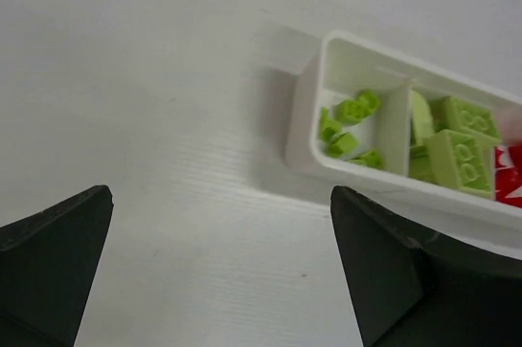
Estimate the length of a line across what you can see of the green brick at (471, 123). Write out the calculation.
Physical size ≈ 5.9 cm
Edge pixels: (432, 107), (499, 134)
Apparent size = √((499 − 432)² + (134 − 107)²) = 72 px
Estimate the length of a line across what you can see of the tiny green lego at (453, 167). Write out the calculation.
Physical size ≈ 3.9 cm
Edge pixels: (432, 172), (483, 160)
Apparent size = √((483 − 432)² + (172 − 160)²) = 52 px
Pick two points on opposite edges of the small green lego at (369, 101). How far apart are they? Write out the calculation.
Physical size ≈ 2.0 cm
Edge pixels: (362, 91), (376, 110)
Apparent size = √((376 − 362)² + (110 − 91)²) = 24 px
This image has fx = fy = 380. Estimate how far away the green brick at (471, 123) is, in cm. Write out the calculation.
Depth = focal length × physical size ÷ apparent size = 380 × 5.9 ÷ 72 = 31.1 cm
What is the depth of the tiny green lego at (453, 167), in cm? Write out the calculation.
Depth = focal length × physical size ÷ apparent size = 380 × 3.9 ÷ 52 = 28.5 cm
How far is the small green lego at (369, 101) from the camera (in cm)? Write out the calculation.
Depth = focal length × physical size ÷ apparent size = 380 × 2.0 ÷ 24 = 31.7 cm
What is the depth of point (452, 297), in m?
0.067
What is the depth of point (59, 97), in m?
0.251
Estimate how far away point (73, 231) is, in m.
0.114
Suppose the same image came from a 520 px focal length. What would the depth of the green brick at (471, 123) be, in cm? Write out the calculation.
Depth = focal length × physical size ÷ apparent size = 520 × 5.9 ÷ 72 = 42.6 cm
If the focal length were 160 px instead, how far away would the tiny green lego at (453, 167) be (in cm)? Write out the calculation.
Depth = focal length × physical size ÷ apparent size = 160 × 3.9 ÷ 52 = 12.0 cm
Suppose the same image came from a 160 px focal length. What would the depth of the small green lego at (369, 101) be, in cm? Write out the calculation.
Depth = focal length × physical size ÷ apparent size = 160 × 2.0 ÷ 24 = 13.3 cm
